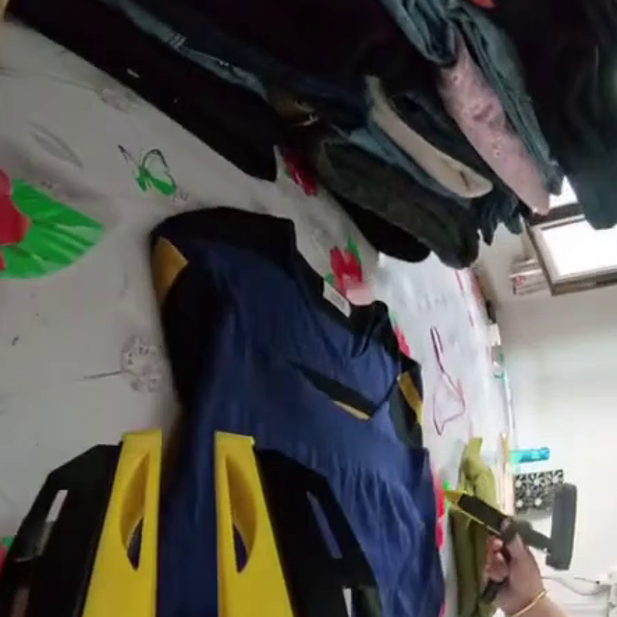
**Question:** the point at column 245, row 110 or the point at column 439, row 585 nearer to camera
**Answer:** The point at column 245, row 110.

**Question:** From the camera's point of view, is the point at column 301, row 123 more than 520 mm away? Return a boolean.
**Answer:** False

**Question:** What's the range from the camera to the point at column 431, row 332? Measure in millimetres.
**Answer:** Approximately 875 mm.

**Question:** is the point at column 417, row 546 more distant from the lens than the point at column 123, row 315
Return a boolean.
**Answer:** True

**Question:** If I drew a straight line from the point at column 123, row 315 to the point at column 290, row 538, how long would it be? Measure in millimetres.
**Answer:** Approximately 181 mm.

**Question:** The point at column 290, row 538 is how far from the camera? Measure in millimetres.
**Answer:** Approximately 75 mm.

